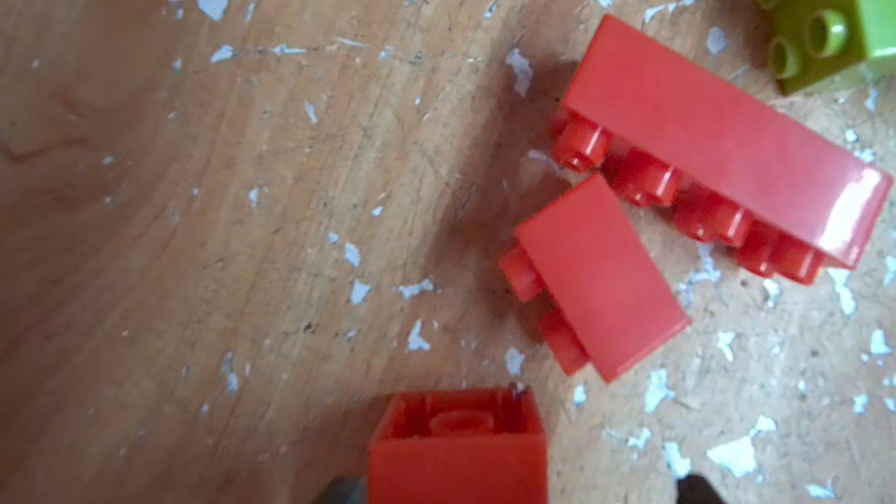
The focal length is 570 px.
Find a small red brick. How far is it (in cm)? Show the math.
Pixel: (458, 480)
Endpoints: (368, 490), (548, 479)
Size in the image = sqrt((548 - 368)**2 + (490 - 479)**2) = 180 px
Real size ~ 3.1 cm
Distance = focal length * real size / size in the image = 570 * 3.1 / 180 = 9.8 cm
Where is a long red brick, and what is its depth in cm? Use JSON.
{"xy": [722, 139], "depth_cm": 11.0}
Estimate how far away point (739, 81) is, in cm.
14.1
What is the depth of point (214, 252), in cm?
12.9
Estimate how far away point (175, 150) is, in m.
0.130
